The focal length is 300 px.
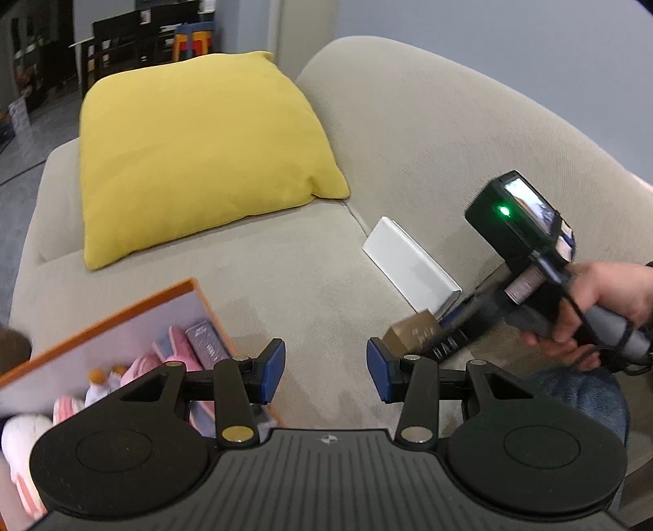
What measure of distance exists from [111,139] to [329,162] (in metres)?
0.341

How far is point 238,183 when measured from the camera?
0.387 meters

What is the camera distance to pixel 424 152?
1.262 ft

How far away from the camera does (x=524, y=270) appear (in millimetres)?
170

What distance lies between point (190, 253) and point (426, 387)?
1.186 feet

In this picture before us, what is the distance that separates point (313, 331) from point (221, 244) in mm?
174

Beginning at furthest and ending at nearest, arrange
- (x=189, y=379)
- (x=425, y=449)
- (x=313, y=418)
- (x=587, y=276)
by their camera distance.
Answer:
(x=313, y=418)
(x=587, y=276)
(x=189, y=379)
(x=425, y=449)

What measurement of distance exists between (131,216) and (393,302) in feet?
1.172

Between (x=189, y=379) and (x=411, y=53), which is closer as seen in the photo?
(x=189, y=379)

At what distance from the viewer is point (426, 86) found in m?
0.368

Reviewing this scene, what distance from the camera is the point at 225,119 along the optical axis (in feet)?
1.254

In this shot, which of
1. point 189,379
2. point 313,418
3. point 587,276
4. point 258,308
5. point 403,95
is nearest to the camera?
point 189,379

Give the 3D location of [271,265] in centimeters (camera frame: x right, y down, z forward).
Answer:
(-7.2, -1.5, 37.5)

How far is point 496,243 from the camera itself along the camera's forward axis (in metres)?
0.175

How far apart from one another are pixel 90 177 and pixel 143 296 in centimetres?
19.7

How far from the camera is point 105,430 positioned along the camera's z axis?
0.166 ft

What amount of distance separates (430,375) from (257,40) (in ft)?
6.295

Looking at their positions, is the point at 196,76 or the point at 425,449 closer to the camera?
the point at 425,449

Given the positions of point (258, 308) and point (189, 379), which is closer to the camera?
point (189, 379)

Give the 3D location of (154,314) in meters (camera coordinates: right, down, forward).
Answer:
(-0.135, 0.029, 0.207)

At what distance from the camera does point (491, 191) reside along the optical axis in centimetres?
16.8

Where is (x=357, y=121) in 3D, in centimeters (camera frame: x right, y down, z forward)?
(4.7, -26.4, 47.0)

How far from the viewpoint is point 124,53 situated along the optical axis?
1524mm
